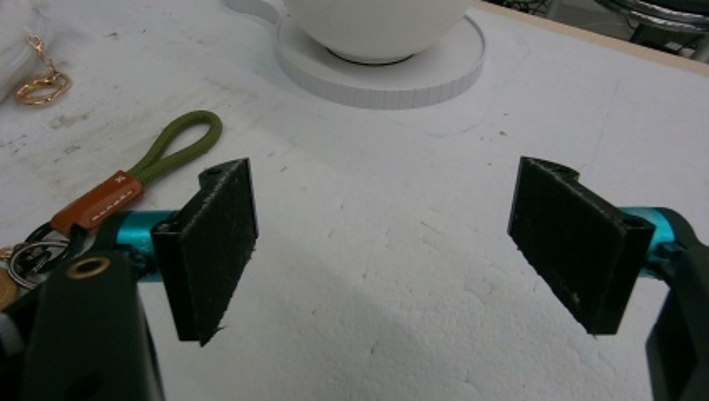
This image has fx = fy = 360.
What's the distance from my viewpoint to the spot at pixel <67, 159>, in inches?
8.2 in
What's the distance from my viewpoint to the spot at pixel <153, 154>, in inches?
8.0 in
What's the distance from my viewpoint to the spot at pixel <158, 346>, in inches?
5.6 in
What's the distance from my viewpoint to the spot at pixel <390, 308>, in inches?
6.2 in
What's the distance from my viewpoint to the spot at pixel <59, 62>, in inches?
10.8 in
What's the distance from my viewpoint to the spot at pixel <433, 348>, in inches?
5.8 in
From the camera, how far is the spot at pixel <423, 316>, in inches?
6.1 in
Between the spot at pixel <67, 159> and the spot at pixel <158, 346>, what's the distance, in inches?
5.3 in
